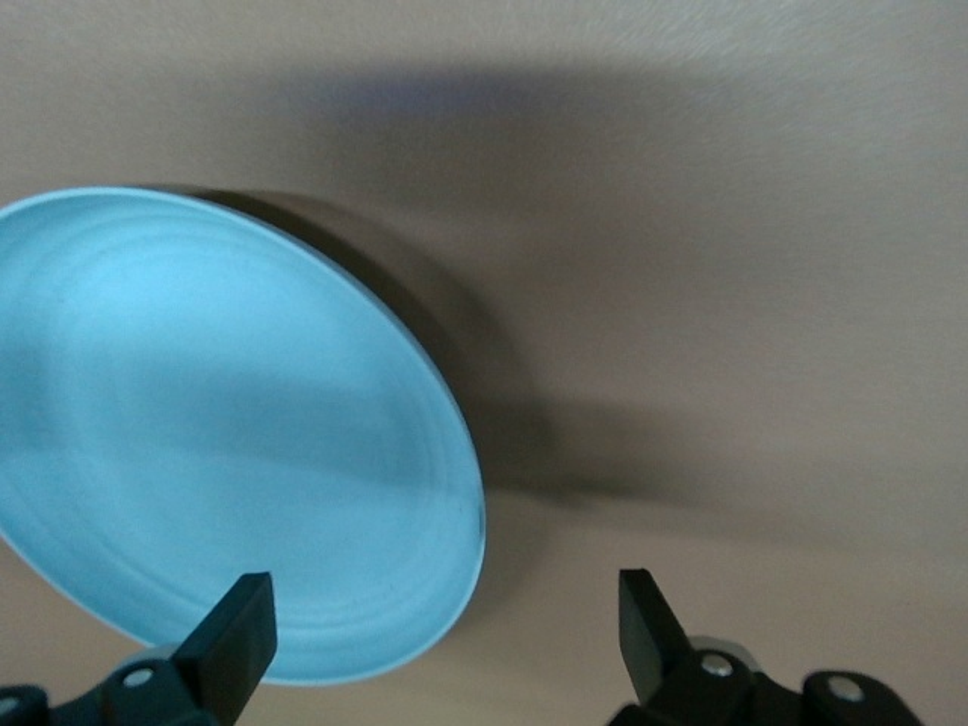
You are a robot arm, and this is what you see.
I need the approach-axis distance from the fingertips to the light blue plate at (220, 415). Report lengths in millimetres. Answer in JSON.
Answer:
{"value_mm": 52}
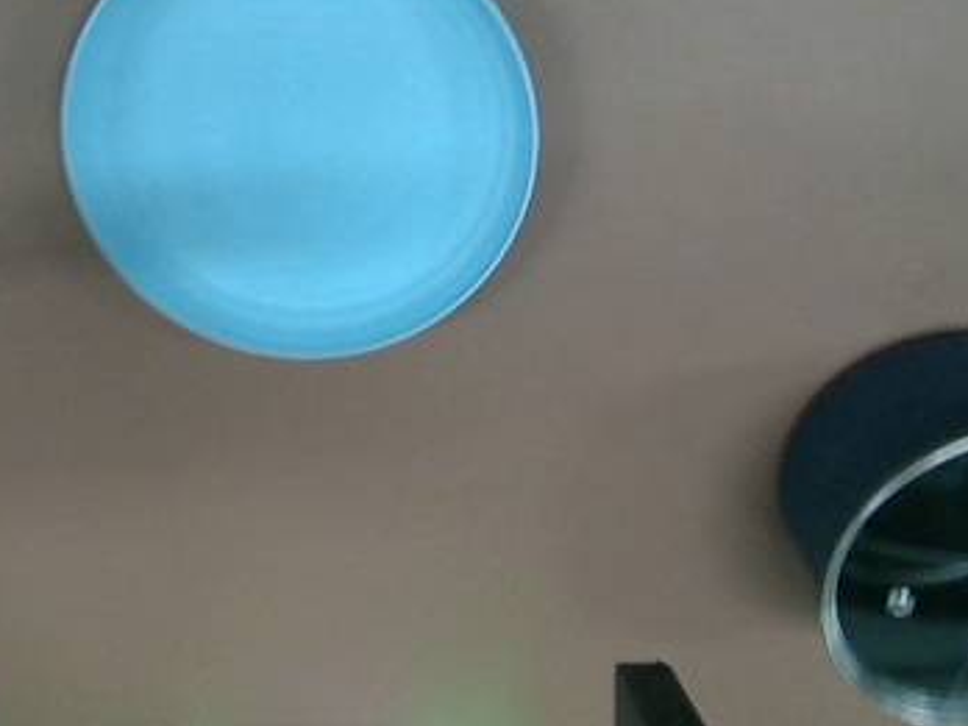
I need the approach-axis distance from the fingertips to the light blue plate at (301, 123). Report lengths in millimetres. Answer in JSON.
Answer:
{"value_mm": 316}
